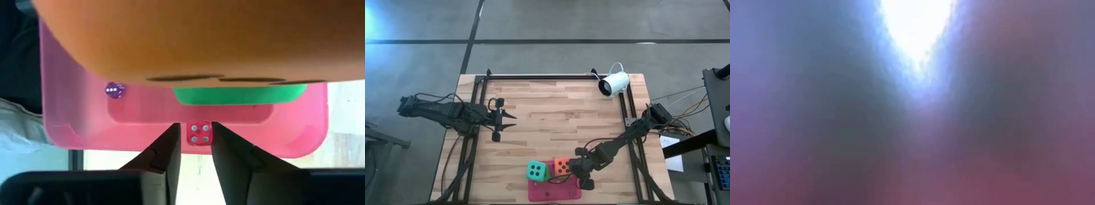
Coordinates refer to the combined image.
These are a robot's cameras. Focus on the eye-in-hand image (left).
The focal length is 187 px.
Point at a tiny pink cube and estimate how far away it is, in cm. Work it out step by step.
Location: (198, 133)
Edges: (199, 121), (199, 146)
Size in pixels = 146 - 121 = 25 px
Real size ~ 1.3 cm
Distance = focal length * real size / size in pixels = 187 * 1.3 / 25 = 9.7 cm
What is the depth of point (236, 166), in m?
0.07
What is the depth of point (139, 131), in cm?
18.9
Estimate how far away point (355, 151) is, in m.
0.15
